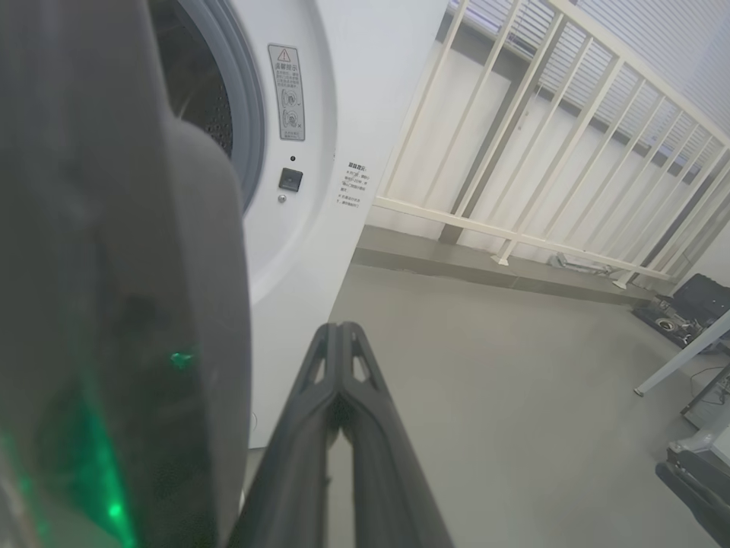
[INFO] sensor-to-black case near (699, 301) distance: 1.99 metres
[INFO] Euclidean distance the white railing near (547, 153) to the black case near (699, 301): 1.33 metres
[INFO] the spot at (465, 383) vs the white railing near (547, 153) nearer: the spot at (465, 383)
[INFO] Euclidean distance the spot at (702, 54) to the spot at (465, 383): 1.61 metres
[INFO] the spot at (388, 357) → the spot at (579, 268) length: 1.47 metres
[INFO] the spot at (576, 144)/the spot at (579, 268) closer to camera: the spot at (576, 144)
